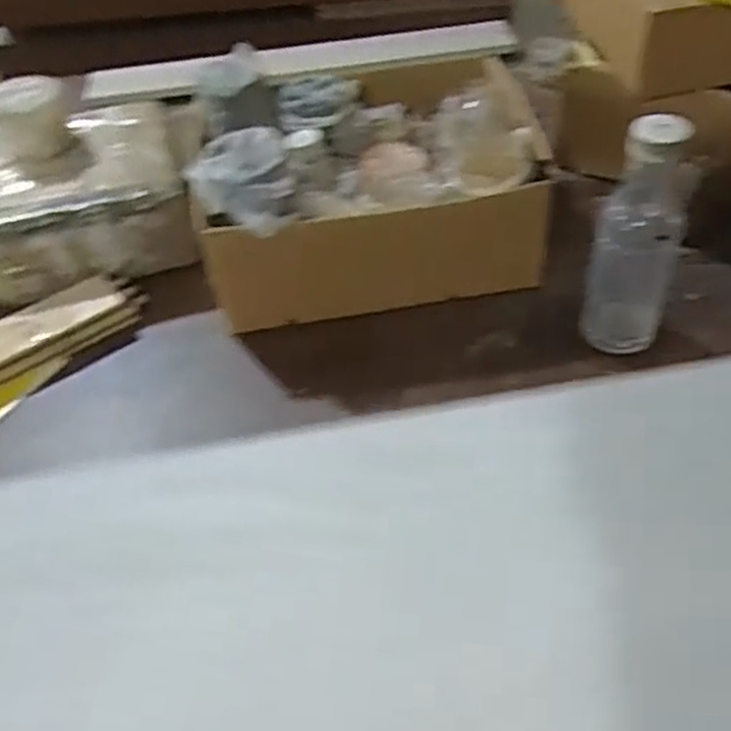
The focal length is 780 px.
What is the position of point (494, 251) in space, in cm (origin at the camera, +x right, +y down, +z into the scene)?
(11.7, -10.3, 70.9)

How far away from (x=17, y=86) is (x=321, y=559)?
2.118 feet

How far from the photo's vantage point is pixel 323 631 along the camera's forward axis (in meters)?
0.318

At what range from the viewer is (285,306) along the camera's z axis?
714 millimetres

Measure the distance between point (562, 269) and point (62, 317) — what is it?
18.44 inches

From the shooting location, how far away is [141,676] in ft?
1.059

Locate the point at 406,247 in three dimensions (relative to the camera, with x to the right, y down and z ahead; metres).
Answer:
(0.038, -0.107, 0.710)

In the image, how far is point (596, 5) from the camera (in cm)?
78.7

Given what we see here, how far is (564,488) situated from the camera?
30.7 centimetres

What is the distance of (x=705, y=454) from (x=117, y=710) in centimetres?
26.3

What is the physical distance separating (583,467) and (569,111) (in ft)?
2.015

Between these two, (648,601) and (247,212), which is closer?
(648,601)

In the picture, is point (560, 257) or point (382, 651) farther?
point (560, 257)

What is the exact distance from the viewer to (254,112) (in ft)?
2.429

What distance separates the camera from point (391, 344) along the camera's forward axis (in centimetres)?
71.0

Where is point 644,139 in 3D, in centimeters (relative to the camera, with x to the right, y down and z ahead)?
(20.1, -16.3, 56.1)

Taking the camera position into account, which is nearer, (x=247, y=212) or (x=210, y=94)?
(x=247, y=212)

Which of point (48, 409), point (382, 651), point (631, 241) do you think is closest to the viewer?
point (382, 651)

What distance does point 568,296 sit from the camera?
2.350 feet

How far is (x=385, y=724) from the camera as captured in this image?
31.3 centimetres

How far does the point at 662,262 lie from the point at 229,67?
433 mm

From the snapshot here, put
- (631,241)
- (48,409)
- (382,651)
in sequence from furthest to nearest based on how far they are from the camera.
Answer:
(48,409)
(631,241)
(382,651)
